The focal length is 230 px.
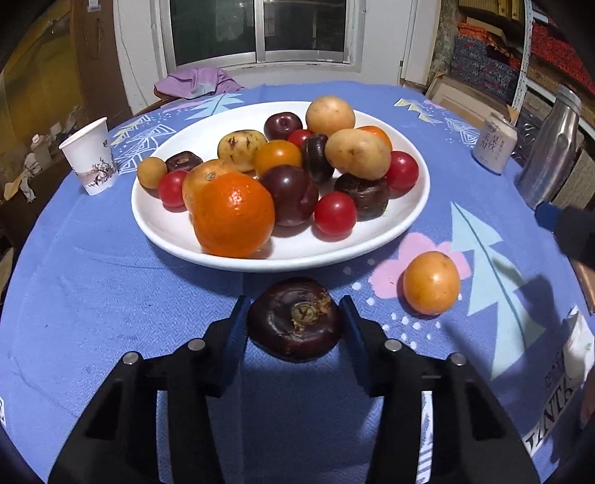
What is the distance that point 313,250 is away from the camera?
14.0 centimetres

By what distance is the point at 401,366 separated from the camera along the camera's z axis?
0.063 meters

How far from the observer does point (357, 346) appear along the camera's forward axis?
0.276ft

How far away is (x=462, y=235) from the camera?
16.3 centimetres

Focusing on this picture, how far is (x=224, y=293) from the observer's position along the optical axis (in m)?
0.132

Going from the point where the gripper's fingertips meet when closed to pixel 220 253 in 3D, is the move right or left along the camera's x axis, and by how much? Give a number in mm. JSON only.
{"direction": "left", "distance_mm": 36}

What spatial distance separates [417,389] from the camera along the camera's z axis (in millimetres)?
52

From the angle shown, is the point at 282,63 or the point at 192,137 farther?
the point at 282,63

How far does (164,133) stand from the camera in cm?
29.8

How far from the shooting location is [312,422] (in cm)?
8.8

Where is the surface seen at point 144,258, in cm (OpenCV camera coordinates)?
(-11.3, 1.0, 14.6)

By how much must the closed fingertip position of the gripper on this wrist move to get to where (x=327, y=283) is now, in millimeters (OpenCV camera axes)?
(21, -11, 7)

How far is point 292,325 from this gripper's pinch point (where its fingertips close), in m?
0.029

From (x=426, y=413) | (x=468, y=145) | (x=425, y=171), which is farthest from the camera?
(x=468, y=145)

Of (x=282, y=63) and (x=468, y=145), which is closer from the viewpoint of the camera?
(x=468, y=145)

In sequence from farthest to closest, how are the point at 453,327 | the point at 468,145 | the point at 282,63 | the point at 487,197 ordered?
1. the point at 282,63
2. the point at 468,145
3. the point at 487,197
4. the point at 453,327

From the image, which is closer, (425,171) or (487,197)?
(425,171)

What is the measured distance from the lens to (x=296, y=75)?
1.043 meters

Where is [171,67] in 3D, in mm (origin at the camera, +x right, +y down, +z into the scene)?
(-727, -1058, 905)

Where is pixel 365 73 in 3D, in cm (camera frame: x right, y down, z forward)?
(43.7, -105.3, 105.9)

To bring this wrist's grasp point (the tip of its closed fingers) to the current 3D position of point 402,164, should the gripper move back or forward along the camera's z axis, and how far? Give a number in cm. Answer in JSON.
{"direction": "forward", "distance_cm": 1.9}

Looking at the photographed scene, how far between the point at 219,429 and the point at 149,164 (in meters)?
0.190

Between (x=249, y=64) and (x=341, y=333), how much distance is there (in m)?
1.433

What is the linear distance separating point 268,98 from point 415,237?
0.366 metres

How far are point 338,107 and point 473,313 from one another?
0.644 feet

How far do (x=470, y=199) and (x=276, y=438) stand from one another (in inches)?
11.00
